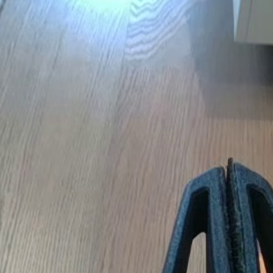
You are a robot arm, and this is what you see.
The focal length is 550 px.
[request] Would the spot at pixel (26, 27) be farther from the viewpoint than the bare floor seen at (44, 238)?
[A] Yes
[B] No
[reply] A
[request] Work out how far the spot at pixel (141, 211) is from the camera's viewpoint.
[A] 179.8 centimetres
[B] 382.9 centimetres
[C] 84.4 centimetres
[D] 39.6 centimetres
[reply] C
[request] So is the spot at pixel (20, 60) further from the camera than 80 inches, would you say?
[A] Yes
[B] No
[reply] B
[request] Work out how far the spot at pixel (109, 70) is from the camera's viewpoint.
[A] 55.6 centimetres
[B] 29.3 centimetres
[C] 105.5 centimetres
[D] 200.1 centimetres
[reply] C
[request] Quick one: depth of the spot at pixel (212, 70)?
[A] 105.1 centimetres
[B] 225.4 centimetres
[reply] A
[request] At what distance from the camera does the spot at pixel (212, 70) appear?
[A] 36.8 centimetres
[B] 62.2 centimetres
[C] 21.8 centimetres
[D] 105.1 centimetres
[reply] D
